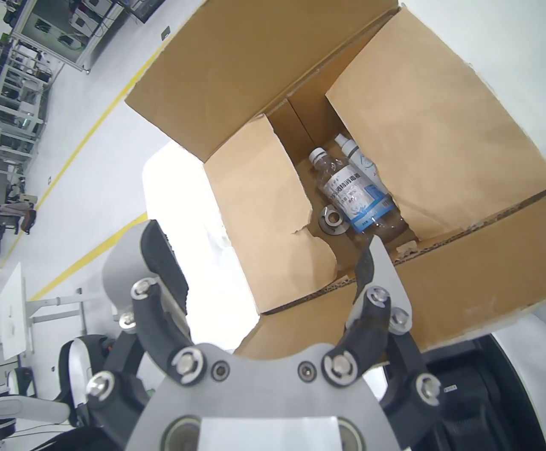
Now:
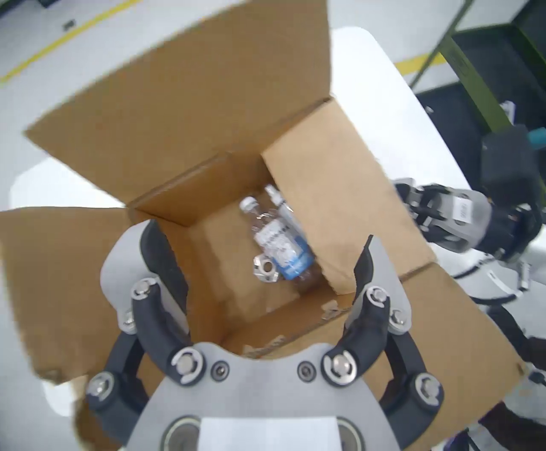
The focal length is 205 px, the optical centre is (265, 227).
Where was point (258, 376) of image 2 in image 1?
on the gripper
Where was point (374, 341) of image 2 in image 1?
on the gripper
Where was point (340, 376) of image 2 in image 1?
on the gripper
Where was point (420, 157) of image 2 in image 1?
out of view
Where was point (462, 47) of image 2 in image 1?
out of view
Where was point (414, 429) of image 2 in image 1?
on the gripper
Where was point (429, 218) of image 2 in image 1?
out of view
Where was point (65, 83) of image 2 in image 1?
hidden
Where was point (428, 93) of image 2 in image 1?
out of view
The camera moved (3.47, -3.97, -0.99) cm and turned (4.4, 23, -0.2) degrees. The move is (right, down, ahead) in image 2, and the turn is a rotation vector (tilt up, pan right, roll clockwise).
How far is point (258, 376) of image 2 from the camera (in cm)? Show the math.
Match in image 1: it moves with the camera, so can't triangulate
Depth by eye ≈ 5.5 cm
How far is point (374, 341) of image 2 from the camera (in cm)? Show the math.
Match in image 1: it moves with the camera, so can't triangulate
Depth by eye ≈ 6.5 cm
